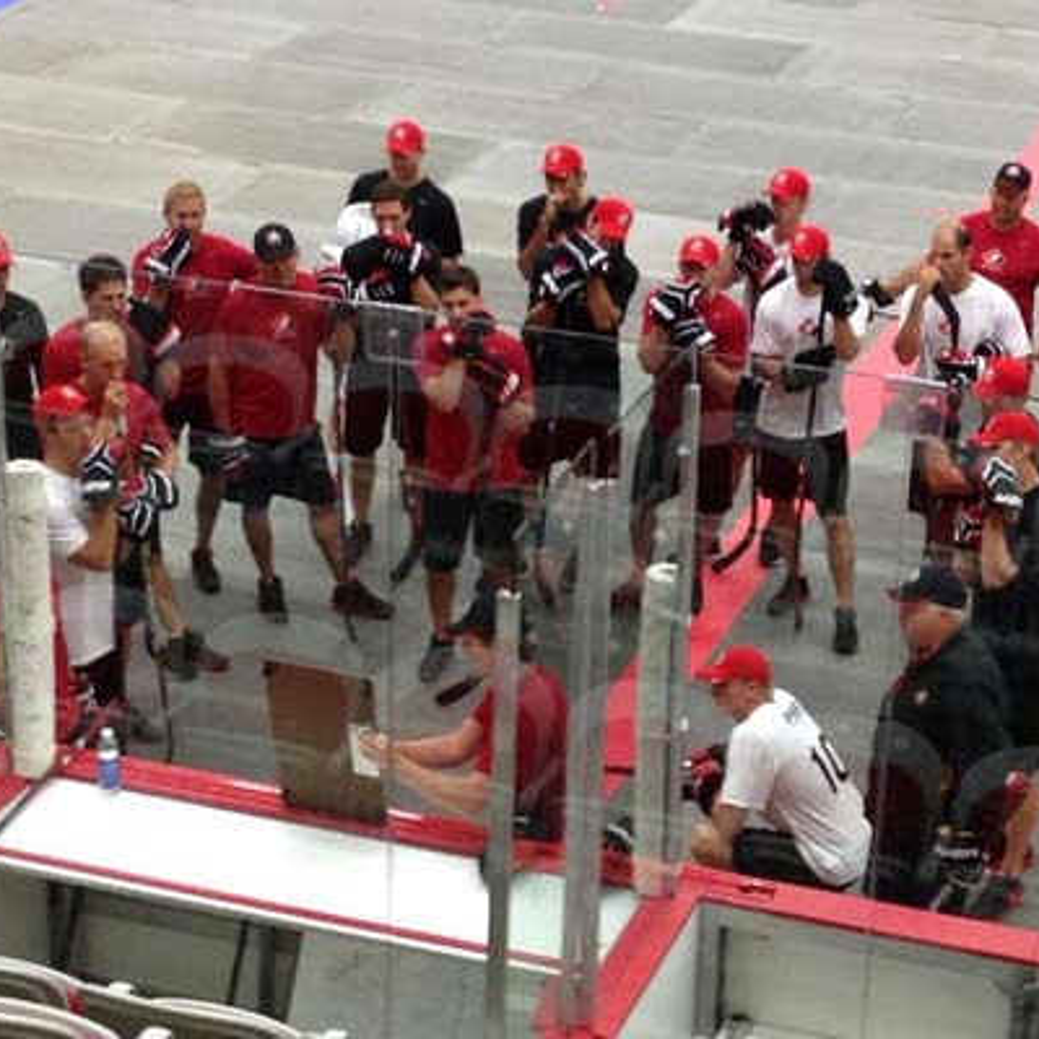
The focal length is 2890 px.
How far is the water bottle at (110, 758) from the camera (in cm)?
993.0
